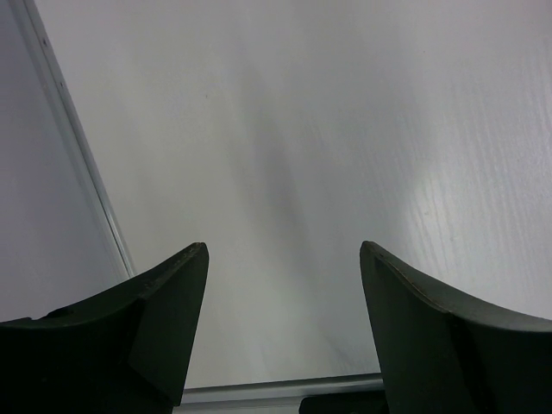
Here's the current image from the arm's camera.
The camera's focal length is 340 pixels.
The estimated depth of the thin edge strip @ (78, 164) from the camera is 35.0 centimetres.
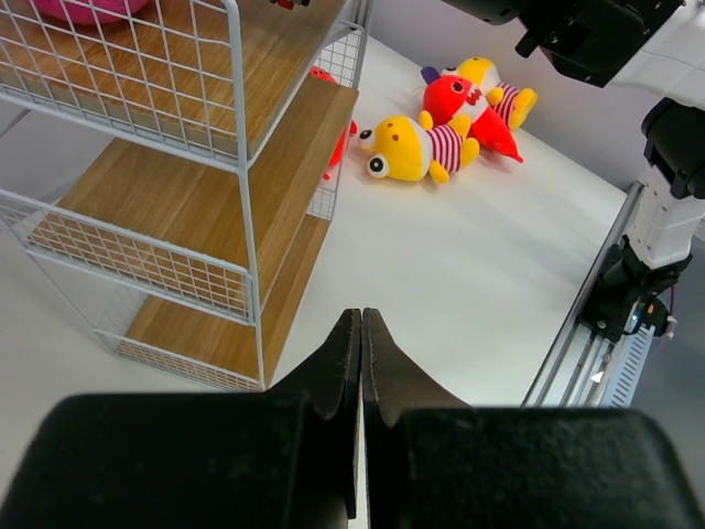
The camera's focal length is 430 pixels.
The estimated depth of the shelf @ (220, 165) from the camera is 19.7 centimetres.
